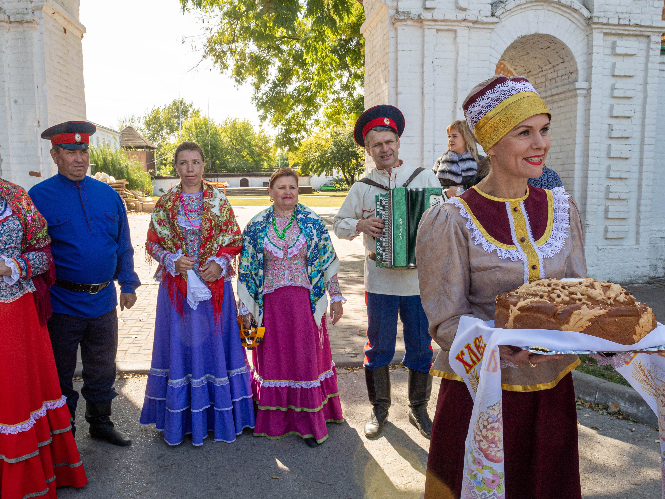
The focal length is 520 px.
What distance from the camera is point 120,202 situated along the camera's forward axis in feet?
13.0

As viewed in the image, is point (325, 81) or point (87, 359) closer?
point (87, 359)

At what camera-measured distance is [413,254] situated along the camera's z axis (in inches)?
145

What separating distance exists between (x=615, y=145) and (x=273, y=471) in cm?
857

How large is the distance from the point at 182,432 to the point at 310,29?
12744 mm

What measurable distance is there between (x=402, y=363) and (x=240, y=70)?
520 inches

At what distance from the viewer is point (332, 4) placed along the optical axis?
12754 mm

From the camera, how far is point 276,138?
56.6 ft

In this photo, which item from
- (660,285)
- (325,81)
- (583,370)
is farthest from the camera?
(325,81)

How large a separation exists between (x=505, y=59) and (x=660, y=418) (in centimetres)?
1022

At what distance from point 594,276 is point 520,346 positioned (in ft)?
29.0

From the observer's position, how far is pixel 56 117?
27.4 ft

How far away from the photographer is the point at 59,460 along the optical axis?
322 centimetres

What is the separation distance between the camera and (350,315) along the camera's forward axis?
25.1 feet

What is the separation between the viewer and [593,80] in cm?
920

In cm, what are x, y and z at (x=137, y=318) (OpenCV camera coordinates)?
(-290, 102, 759)

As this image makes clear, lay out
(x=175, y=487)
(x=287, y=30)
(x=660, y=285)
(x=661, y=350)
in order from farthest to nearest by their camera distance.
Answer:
(x=287, y=30) → (x=660, y=285) → (x=175, y=487) → (x=661, y=350)

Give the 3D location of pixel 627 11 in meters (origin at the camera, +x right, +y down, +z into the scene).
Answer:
(4.96, -4.00, 9.17)

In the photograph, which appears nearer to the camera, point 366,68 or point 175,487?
point 175,487

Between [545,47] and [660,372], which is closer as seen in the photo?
[660,372]

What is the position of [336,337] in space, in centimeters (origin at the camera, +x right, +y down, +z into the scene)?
(4, 112, 658)

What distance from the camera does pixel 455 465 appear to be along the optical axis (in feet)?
6.46

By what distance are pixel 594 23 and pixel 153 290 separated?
8.96 meters
